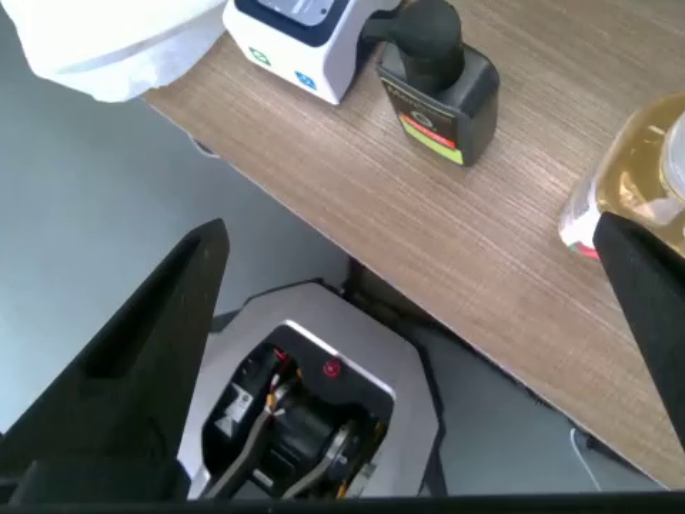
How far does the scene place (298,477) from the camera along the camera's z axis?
0.884 meters

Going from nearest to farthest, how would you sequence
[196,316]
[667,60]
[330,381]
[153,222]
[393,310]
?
[196,316] → [667,60] → [330,381] → [393,310] → [153,222]

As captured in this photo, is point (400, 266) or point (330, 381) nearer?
point (400, 266)

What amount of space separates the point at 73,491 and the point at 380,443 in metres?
0.847

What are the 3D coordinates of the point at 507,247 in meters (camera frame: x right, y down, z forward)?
(0.120, -0.007, 0.329)

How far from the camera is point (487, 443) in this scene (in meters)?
1.015

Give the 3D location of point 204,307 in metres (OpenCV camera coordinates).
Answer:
(-0.032, 0.012, 0.112)

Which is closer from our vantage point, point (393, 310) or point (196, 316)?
point (196, 316)

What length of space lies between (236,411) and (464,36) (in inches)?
32.55

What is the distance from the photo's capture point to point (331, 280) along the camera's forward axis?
3.664ft

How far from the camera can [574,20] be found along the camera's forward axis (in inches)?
13.02

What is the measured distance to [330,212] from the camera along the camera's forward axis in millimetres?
369

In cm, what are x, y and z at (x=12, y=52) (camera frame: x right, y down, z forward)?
(-105.1, -65.5, 154.2)

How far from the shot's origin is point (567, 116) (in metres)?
0.325

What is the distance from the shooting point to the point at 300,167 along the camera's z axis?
380 millimetres

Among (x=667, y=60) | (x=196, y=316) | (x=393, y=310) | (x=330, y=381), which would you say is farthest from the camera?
(x=393, y=310)

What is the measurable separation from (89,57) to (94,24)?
0.032 meters

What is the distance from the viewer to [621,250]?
0.345ft

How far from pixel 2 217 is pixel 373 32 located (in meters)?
1.604

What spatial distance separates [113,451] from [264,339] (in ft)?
2.906

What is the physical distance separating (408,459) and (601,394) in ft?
1.685

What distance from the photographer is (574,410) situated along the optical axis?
30.9cm

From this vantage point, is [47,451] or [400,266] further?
[400,266]
